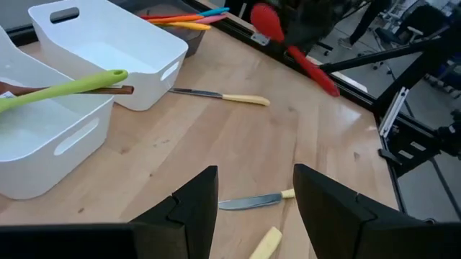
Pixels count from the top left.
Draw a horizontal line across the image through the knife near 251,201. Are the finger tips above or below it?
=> above
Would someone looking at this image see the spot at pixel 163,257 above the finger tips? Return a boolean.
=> false
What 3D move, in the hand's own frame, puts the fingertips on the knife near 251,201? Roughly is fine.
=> right 1 inch, down 6 inches and forward 7 inches
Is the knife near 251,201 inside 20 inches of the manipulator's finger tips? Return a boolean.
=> true
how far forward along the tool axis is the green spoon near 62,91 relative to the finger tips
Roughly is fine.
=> approximately 6 inches
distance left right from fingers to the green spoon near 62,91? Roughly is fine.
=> left 8 inches
